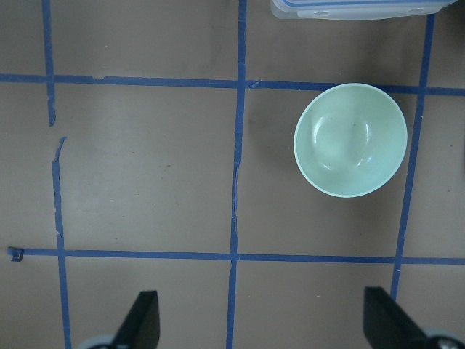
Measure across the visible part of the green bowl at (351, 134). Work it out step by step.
Physical span ≈ 13.4 cm
Edge pixels: (309, 181), (391, 99)
Apparent span = √((391 - 309)² + (181 - 99)²) = 116 px
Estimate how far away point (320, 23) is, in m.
0.43
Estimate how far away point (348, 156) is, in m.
0.46
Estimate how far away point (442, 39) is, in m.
0.43
